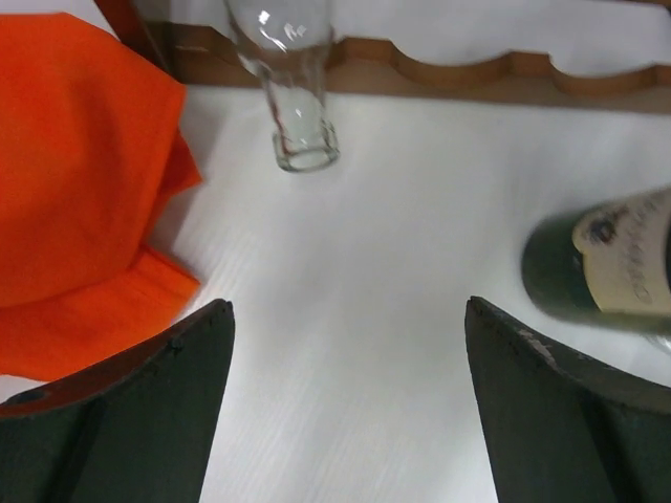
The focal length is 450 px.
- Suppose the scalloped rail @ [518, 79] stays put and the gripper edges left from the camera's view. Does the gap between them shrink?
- no
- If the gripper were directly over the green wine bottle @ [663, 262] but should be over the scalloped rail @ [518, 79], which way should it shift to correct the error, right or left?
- left
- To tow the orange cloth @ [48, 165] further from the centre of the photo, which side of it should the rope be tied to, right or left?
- left
